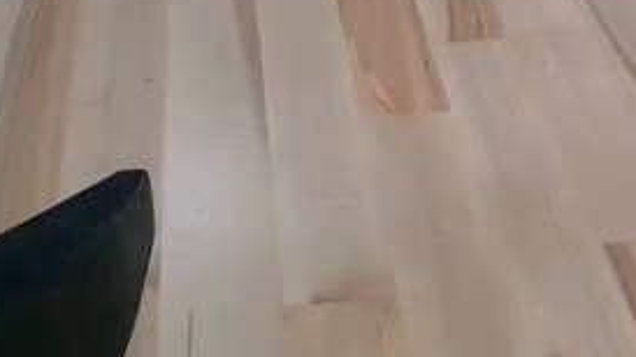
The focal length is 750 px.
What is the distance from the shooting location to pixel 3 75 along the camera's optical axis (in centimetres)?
36.8

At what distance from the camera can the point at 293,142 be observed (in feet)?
1.127

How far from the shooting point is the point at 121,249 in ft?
0.318

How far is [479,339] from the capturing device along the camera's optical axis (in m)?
0.285

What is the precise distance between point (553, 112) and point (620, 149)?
0.035 meters

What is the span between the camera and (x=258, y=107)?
35.7 cm

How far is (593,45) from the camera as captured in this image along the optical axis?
38.9 cm

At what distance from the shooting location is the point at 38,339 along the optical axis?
0.256 feet

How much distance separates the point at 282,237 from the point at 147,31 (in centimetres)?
14.5

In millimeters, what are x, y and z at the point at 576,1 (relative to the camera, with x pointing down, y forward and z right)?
(-99, 411, 145)

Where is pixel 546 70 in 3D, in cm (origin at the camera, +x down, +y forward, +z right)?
(-5.4, 37.6, 11.6)

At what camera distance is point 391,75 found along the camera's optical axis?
37.2 cm

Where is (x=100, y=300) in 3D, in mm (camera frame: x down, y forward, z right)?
(14, 92, -25)

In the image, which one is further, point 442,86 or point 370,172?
point 442,86

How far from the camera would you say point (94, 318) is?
0.298 ft

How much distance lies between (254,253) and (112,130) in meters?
0.092

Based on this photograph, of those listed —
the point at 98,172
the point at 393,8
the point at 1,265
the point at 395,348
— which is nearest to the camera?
the point at 1,265

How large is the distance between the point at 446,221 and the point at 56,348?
249 millimetres

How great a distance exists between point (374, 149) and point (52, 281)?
0.269m

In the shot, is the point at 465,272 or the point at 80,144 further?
the point at 80,144

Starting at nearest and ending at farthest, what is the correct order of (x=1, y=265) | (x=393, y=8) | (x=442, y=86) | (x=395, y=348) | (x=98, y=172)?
(x=1, y=265)
(x=395, y=348)
(x=98, y=172)
(x=442, y=86)
(x=393, y=8)

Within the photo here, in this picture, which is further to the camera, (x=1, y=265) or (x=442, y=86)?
(x=442, y=86)
